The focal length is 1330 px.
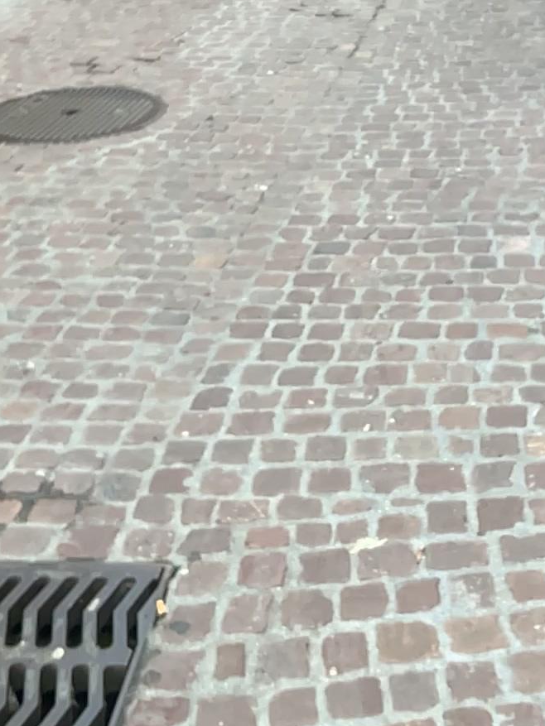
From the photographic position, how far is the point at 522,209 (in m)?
4.01

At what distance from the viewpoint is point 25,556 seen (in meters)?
2.69

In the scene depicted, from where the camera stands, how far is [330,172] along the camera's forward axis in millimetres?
4465

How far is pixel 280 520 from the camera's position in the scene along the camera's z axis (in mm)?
2707

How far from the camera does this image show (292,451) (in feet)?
9.58

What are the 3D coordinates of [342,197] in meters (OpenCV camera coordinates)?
(0.22, -0.53, 4.26)

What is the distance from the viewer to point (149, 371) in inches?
130

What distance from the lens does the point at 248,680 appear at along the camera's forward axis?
2307mm

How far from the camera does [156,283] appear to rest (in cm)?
376

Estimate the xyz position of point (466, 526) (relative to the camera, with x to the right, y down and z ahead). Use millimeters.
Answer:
(378, 316, 2605)

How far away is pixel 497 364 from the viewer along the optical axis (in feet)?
10.4
